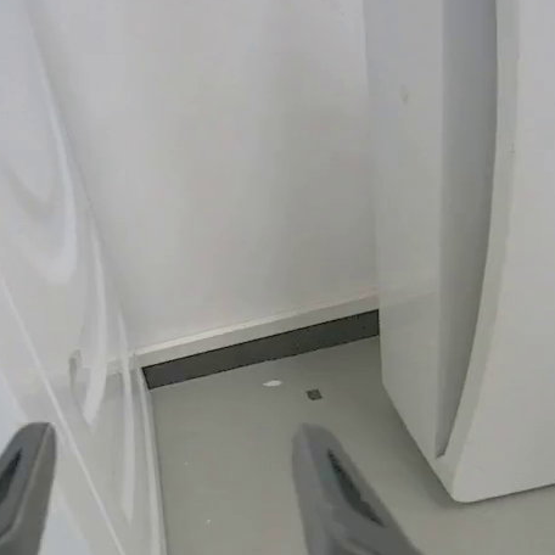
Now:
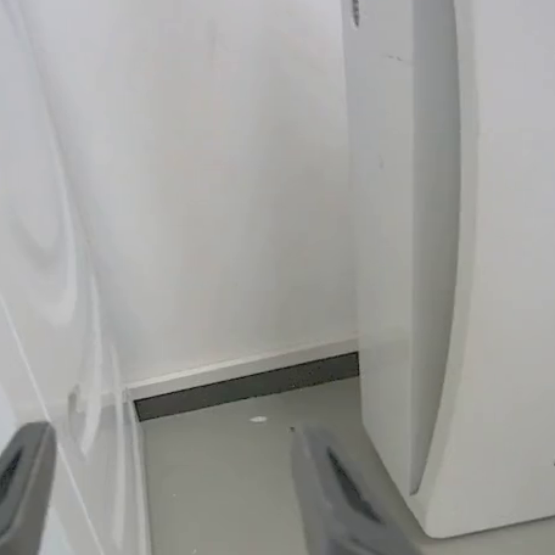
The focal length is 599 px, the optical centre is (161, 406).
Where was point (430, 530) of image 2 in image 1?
[456, 494]
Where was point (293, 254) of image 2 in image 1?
[307, 207]
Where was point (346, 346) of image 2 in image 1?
[365, 304]
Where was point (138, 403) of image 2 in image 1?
[146, 370]
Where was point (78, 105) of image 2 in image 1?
[73, 49]
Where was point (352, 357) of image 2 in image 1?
[372, 315]
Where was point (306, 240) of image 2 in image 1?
[320, 190]
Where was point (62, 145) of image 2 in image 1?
[58, 94]
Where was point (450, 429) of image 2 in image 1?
[482, 385]
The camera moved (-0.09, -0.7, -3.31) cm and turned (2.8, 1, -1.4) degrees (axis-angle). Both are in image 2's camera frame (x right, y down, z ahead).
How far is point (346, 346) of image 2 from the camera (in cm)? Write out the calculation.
Same point in image 1: (365, 304)
Lens distortion: small
Corrected for the turn = (365, 304) rotated by (-2.8, -1, 1.4) degrees = (354, 339)
Disparity in x = 354 - 346 = 8 px, too small to triangulate
Depth by eye: about 86.5 cm
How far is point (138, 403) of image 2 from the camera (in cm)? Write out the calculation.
Same point in image 1: (146, 370)
Lens distortion: small
Corrected for the turn = (146, 370) rotated by (-2.8, -1, 1.4) degrees = (136, 399)
Disparity in y = 399 - 403 = -4 px, too small to triangulate
Depth by eye: about 92.4 cm
